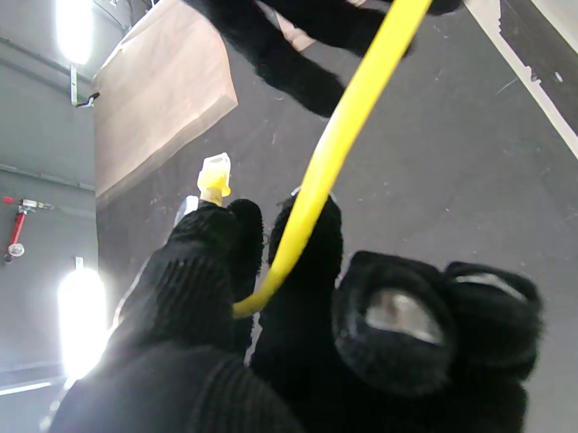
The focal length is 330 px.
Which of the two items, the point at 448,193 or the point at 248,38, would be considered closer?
the point at 248,38

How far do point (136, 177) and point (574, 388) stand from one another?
0.958 metres

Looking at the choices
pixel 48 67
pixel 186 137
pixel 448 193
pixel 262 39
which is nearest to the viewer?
pixel 262 39

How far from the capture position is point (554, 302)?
38.7cm

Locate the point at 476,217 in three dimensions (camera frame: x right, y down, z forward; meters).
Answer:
(0.243, 0.001, 0.445)

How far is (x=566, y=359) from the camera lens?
37.2cm

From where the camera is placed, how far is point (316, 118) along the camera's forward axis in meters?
0.618

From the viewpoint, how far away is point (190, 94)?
838 mm

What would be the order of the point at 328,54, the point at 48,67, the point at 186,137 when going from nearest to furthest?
the point at 328,54 < the point at 186,137 < the point at 48,67

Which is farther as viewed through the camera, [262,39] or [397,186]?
[397,186]

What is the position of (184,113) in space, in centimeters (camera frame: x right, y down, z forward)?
(-27.2, -26.6, 83.6)

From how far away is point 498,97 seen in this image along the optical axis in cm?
46.4

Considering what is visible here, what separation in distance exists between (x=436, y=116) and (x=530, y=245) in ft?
0.708

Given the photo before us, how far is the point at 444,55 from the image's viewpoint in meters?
0.516

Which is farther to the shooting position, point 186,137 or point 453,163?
point 186,137

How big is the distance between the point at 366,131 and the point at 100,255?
0.818 meters

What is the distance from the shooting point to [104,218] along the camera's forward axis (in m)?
0.957

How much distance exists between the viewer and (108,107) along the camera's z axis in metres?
1.093

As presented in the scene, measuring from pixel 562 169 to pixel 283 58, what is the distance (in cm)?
41.9

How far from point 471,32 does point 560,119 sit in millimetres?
184

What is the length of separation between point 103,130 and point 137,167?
0.979 ft

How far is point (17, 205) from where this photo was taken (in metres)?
1.905

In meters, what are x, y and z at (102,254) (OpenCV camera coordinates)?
(-0.548, 0.112, 0.924)
